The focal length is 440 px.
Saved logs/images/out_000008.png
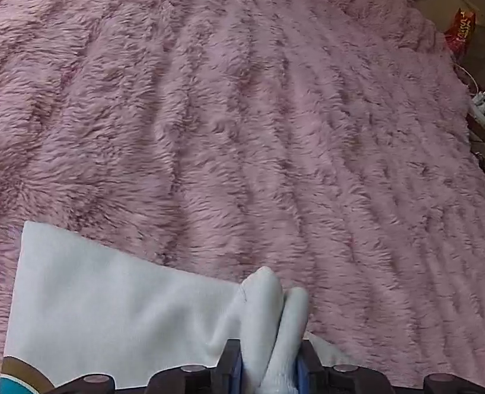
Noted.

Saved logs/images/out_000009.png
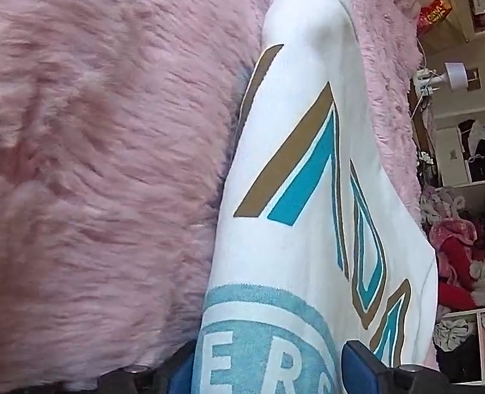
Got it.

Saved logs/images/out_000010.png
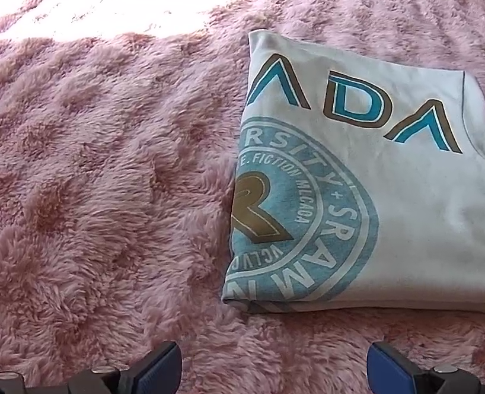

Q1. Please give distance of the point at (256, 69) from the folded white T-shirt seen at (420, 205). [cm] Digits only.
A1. 21.5

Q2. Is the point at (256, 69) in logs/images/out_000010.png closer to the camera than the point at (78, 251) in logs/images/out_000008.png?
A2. no

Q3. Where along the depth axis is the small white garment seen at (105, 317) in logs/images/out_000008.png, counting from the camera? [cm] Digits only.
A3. 17.4

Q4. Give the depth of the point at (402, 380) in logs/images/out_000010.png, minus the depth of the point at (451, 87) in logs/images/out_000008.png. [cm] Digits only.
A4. -107.3

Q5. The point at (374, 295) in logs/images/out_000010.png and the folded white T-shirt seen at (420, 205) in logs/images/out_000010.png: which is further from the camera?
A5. folded white T-shirt seen at (420, 205) in logs/images/out_000010.png

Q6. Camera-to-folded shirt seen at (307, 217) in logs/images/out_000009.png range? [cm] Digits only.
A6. 15.8

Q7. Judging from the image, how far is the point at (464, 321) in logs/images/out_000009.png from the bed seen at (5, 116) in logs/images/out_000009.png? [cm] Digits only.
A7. 225.1

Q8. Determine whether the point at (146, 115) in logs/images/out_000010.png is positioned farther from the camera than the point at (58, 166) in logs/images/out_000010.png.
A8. yes

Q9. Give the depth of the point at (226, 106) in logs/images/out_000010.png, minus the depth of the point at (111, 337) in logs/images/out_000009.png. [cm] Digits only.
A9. 33.7

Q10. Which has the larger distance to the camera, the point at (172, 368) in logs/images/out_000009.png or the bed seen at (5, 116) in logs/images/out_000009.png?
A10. point at (172, 368) in logs/images/out_000009.png

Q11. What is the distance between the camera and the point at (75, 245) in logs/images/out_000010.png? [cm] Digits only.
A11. 31.3

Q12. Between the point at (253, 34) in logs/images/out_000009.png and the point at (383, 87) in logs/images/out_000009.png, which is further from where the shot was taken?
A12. point at (383, 87) in logs/images/out_000009.png

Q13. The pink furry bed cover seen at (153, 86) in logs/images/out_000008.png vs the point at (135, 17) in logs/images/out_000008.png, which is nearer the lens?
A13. pink furry bed cover seen at (153, 86) in logs/images/out_000008.png

